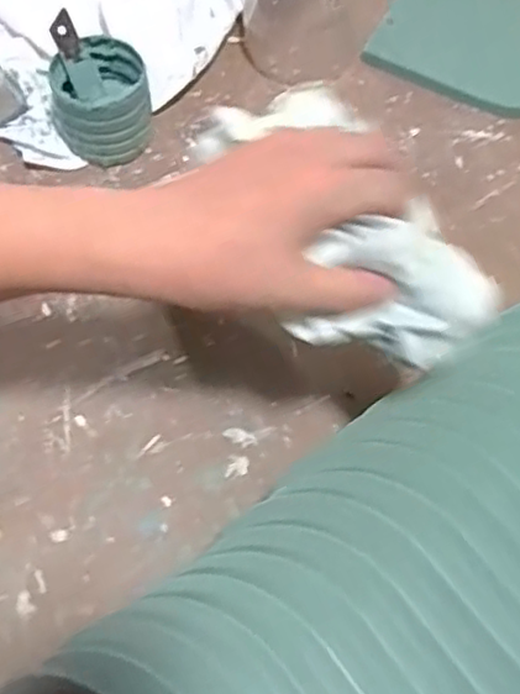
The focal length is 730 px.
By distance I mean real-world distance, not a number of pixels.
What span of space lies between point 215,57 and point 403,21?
0.163 m

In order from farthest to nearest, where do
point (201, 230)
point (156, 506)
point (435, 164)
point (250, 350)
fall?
point (435, 164), point (250, 350), point (156, 506), point (201, 230)

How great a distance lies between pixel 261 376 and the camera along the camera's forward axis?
468 mm

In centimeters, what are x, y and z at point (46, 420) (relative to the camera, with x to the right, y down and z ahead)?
(-13.1, 4.5, 45.3)

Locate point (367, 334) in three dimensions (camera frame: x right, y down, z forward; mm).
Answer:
(49, -6, 330)

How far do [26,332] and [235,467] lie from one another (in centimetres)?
16.5

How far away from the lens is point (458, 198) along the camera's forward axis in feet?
1.769

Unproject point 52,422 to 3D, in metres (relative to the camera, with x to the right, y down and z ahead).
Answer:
(-0.127, 0.047, 0.453)

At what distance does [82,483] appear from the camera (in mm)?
435

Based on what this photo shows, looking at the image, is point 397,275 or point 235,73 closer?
point 397,275

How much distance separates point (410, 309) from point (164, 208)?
11.6cm

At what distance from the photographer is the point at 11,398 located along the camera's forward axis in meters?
0.462

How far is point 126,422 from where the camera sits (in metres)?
0.452

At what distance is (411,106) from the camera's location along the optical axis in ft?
1.900

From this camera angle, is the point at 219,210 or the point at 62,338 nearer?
the point at 219,210

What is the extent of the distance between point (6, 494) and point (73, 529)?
1.81 inches

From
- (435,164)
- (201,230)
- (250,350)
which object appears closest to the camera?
(201,230)

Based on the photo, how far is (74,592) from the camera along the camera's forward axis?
40.6 centimetres

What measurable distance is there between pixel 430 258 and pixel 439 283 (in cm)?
1.2

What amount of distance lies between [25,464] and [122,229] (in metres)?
0.209

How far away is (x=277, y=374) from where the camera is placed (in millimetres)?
468

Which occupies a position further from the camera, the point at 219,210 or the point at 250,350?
the point at 250,350

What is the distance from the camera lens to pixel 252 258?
300mm
